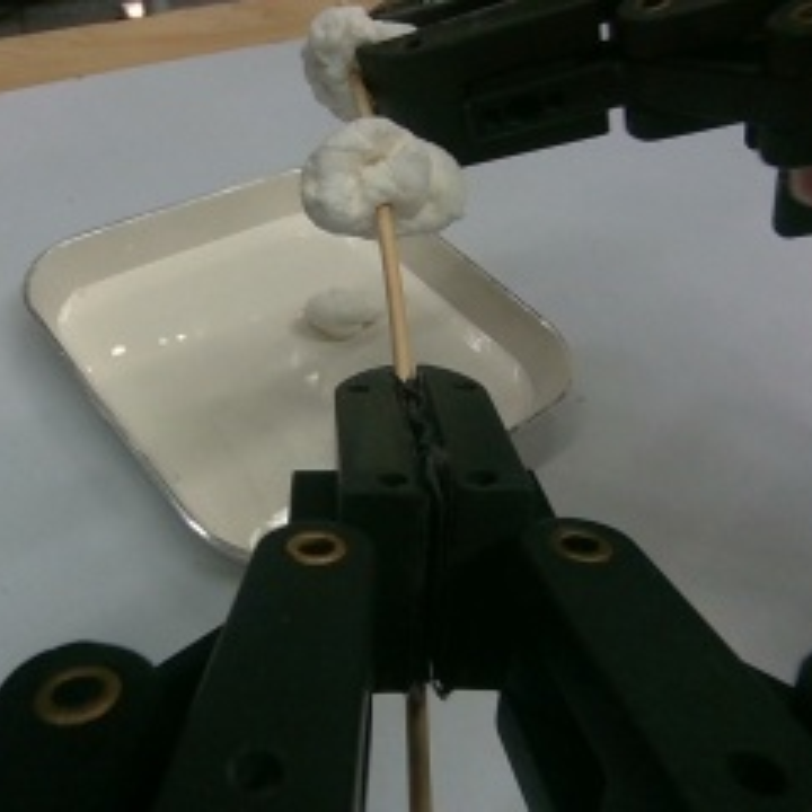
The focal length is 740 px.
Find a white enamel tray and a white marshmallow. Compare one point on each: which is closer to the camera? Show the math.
White enamel tray: pixel (167, 296), depth ≈ 27.3 cm
White marshmallow: pixel (373, 167), depth ≈ 11.5 cm
Compare the depths: 11.5 < 27.3
Closer: white marshmallow
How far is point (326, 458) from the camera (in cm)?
23.5
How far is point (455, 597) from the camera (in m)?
0.079
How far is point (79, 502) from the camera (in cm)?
21.4
